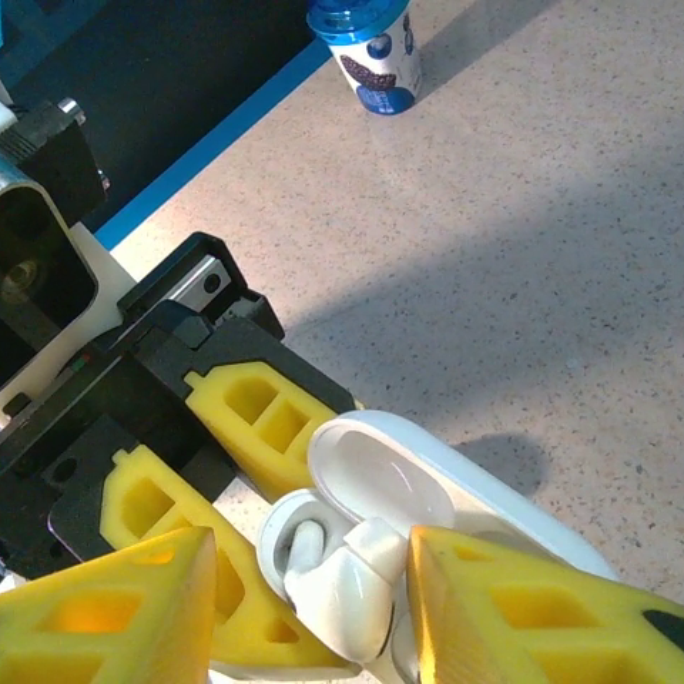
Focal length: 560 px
1. Which way, up or down in the image, would the case lid at (394, 478) have to slide to end up at the earbud at (344, 584)?
down
2. Quick question: does the case lid at (394, 478) need to move left to line up with the motionless gripper?
yes
